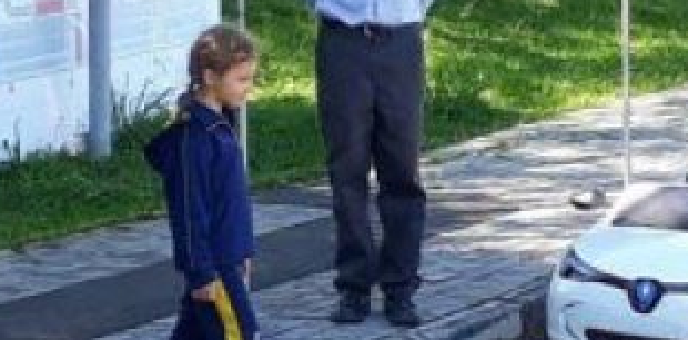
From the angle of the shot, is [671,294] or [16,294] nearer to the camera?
[671,294]

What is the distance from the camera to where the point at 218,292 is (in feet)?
25.8

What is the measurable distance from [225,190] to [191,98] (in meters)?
0.32

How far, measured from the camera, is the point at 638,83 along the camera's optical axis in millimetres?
20287

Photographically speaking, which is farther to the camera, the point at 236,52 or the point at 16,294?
the point at 16,294

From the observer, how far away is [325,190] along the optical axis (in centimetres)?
1432

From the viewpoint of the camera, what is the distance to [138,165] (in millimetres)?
14694

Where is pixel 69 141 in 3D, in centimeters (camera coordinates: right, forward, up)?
(-171, 1492, 18)

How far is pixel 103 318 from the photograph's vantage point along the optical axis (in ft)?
33.7

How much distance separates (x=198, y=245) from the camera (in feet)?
25.7

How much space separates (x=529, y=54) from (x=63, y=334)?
1203cm

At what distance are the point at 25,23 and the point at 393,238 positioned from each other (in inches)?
197

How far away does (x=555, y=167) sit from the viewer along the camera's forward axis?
15189 mm

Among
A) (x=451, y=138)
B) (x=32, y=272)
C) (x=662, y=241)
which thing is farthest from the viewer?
(x=451, y=138)

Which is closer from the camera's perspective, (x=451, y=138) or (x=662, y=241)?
(x=662, y=241)

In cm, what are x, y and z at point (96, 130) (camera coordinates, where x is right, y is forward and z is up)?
(-153, 1484, 25)

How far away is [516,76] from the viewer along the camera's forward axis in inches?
786

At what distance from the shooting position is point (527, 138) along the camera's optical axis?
16676 millimetres

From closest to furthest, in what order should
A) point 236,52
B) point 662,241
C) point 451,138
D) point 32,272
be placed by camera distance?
point 236,52 → point 662,241 → point 32,272 → point 451,138

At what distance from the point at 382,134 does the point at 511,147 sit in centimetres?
631

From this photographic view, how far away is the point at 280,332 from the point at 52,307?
1198 mm

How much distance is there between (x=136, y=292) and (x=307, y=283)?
813 millimetres

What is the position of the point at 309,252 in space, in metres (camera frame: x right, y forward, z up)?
(-0.17, 12.07, -0.42)
